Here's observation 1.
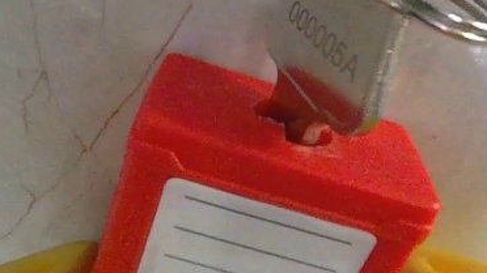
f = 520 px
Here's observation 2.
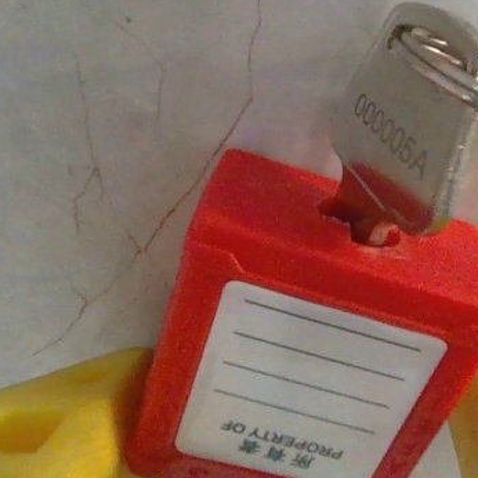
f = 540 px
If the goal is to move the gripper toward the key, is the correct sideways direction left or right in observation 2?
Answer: right
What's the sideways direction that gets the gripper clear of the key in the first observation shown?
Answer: left
